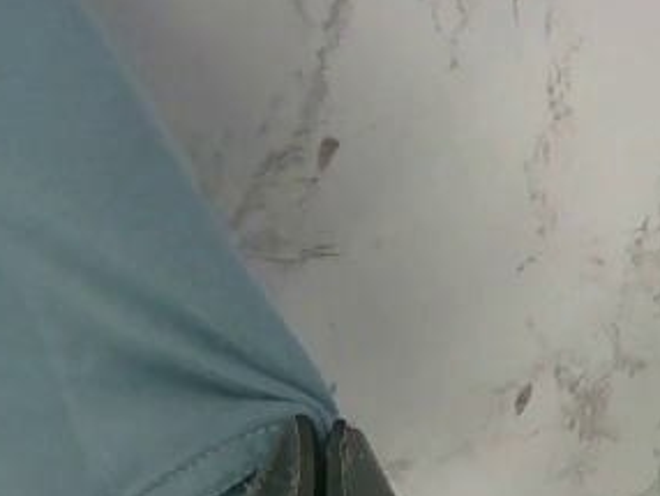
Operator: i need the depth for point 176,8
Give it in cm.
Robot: 35.9 centimetres
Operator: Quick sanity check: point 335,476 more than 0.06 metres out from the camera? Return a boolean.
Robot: true
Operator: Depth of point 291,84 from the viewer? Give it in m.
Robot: 0.363 metres
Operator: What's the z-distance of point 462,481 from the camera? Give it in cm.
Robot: 36.6 centimetres
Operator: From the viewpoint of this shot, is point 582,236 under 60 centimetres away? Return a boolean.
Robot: true
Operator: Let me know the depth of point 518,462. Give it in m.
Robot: 0.369 metres
